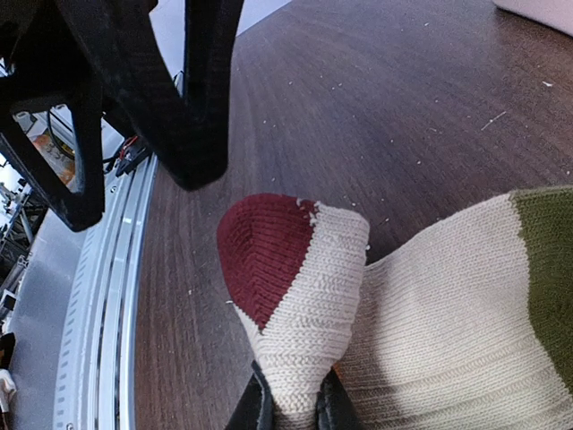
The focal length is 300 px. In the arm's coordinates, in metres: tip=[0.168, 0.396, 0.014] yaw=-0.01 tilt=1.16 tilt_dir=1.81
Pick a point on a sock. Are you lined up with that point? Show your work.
Sock: pixel (293, 253)
Spot straight below the gripper: (295, 375)
Error right in the image ≈ 0.017 m
Error up in the image ≈ 0.029 m
Image right, in the arm's axes = (cos(yaw), sin(yaw)) = (cos(-0.01), sin(-0.01)) = (1.000, -0.010)
Image up, in the arm's axes = (-sin(yaw), cos(yaw)) = (0.010, 1.000)
Move = error right × image right + error up × image up = 0.017 × (1.000, -0.010) + 0.029 × (0.010, 1.000) = (0.017, 0.029) m
Goal = tip + move = (0.168, 0.396) + (0.017, 0.029) = (0.185, 0.425) m
Length of the move = √(0.017² + 0.029²) = 0.034 m
Lined up (within 0.02 m)? 0.034 ≥ 0.02, so no
